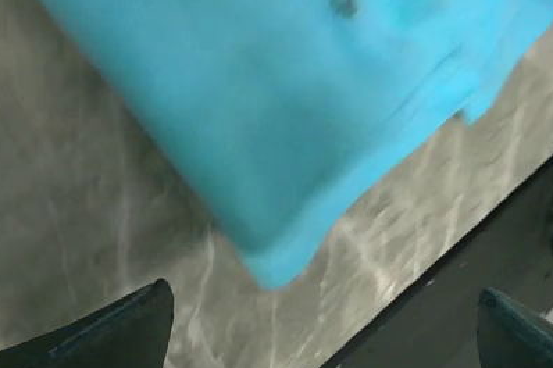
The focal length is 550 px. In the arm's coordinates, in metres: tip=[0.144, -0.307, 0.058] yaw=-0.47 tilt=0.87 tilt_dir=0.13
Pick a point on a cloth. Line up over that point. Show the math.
Cloth: at (288, 42)
Going straight down, the gripper lands at: (240, 250)
Error right in the image ≈ 0.026 m
Error up in the image ≈ 0.061 m
Image right, in the arm's axes = (cos(yaw), sin(yaw)) = (cos(-0.47), sin(-0.47)) = (0.892, -0.453)
Image up, in the arm's axes = (-sin(yaw), cos(yaw)) = (0.453, 0.892)
Move = error right × image right + error up × image up = 0.026 × (0.892, -0.453) + 0.061 × (0.453, 0.892) = (0.051, 0.043) m
Goal = tip + move = (0.144, -0.307) + (0.051, 0.043) = (0.195, -0.264) m
Distance to move = √(0.051² + 0.043²) = 0.067 m
Lined up to begin with (within 0.02 m)? 0.067 ≥ 0.02, so no
